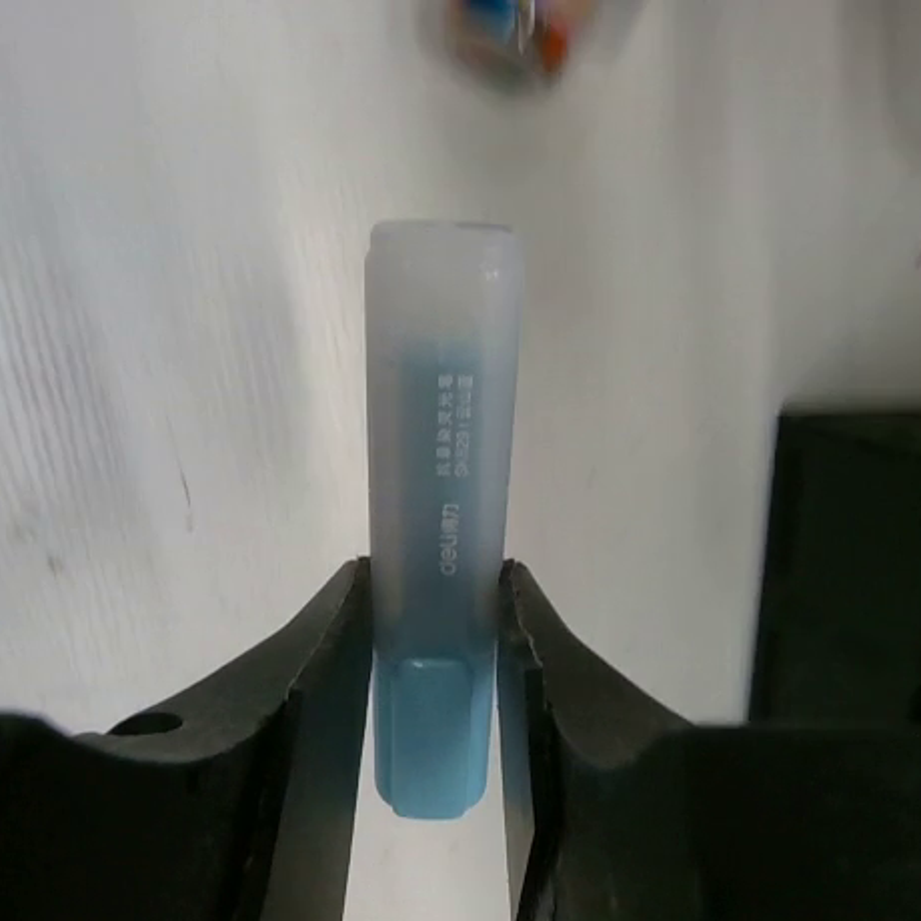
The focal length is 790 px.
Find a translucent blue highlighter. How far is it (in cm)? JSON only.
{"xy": [441, 281], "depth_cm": 11.0}
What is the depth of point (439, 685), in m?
0.134
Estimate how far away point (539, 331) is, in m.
0.295
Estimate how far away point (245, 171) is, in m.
0.256
